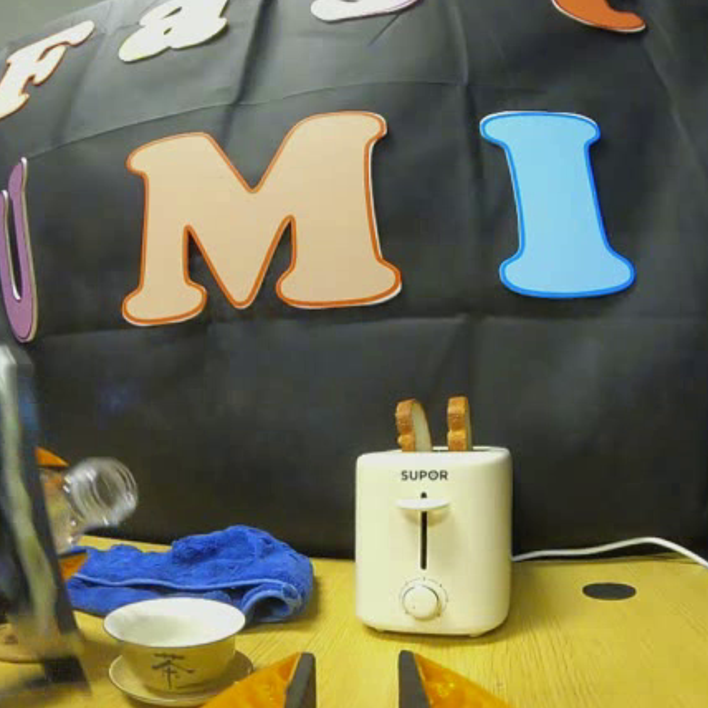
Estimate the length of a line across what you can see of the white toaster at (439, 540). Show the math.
Physical span ~ 12.6 cm
Edges: (354, 540), (510, 540)
Span in pixels = 510 - 354 = 156 px
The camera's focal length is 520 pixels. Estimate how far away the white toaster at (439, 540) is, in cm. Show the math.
Distance = focal length * physical span / span in pixels = 520 * 12.6 / 156 = 42.0 cm
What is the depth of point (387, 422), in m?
0.636
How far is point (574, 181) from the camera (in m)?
0.553
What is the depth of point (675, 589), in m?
0.459
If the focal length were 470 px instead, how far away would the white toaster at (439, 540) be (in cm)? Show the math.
Distance = focal length * physical span / span in pixels = 470 * 12.6 / 156 = 38.0 cm
